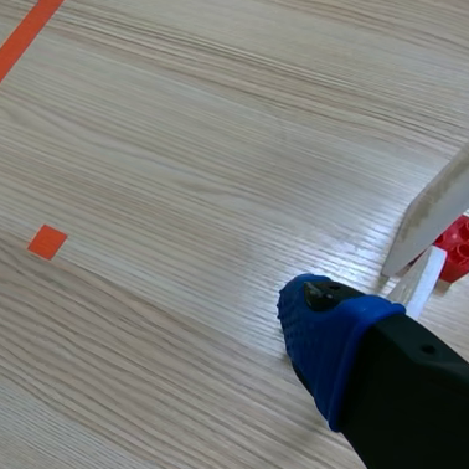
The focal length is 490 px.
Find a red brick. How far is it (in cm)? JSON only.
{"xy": [459, 245], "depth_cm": 26.6}
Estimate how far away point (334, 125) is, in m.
0.33
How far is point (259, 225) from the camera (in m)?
0.31
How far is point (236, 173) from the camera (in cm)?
32.4
